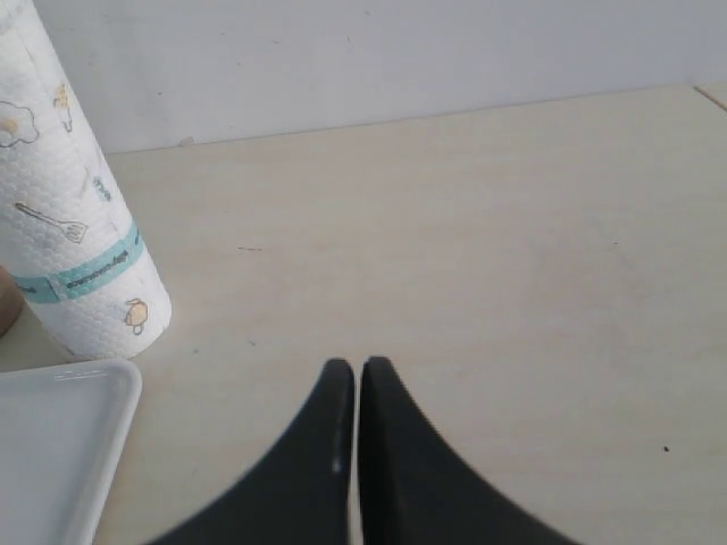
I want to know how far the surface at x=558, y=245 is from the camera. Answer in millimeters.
442 millimeters
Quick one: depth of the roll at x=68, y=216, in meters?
0.33 meters
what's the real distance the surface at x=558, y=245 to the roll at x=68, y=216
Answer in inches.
14 inches
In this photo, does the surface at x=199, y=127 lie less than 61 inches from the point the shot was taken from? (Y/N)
Y
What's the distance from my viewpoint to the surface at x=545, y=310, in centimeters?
39 centimeters
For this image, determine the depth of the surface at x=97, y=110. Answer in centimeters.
67 centimeters
